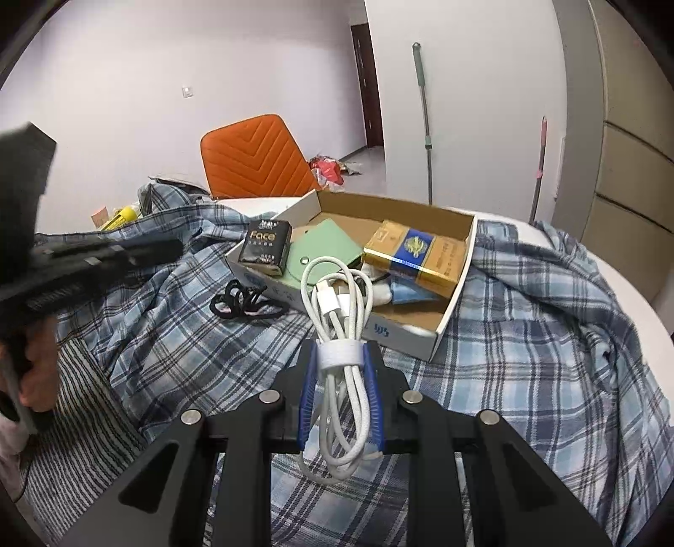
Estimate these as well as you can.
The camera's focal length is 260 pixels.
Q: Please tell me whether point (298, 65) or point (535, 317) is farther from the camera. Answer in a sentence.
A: Point (298, 65) lies farther out.
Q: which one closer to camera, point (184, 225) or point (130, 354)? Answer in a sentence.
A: It looks like point (130, 354) is nearer.
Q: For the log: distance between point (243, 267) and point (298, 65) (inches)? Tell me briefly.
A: Somewhere around 116.5 in.
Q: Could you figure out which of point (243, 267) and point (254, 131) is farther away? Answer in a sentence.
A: It's point (254, 131).
